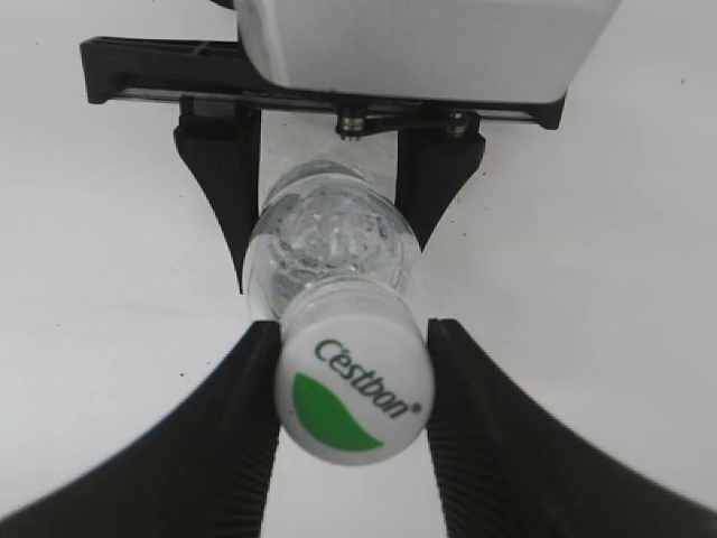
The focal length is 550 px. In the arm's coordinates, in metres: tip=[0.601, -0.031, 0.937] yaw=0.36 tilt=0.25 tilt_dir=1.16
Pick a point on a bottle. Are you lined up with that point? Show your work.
Bottle: pixel (332, 252)
Going straight down, the gripper lands at: (356, 363)
Gap right in the picture ≈ 0.001 m
Gap up in the picture ≈ 0.016 m
Picture right, in the arm's axes = (cos(yaw), sin(yaw)) = (cos(0.36), sin(0.36)) = (0.936, 0.352)
Picture up, in the arm's axes = (-sin(yaw), cos(yaw)) = (-0.352, 0.936)
Move = gap right × picture right + gap up × picture up = 0.001 × (0.936, 0.352) + 0.016 × (-0.352, 0.936) = (-0.005, 0.015) m
Goal = tip + move = (0.601, -0.031) + (-0.005, 0.015) = (0.596, -0.016) m
Length of the move = √((-0.005)² + 0.015²) = 0.016 m
Lined up (within 0.02 m)? 0.016 < 0.02, so yes
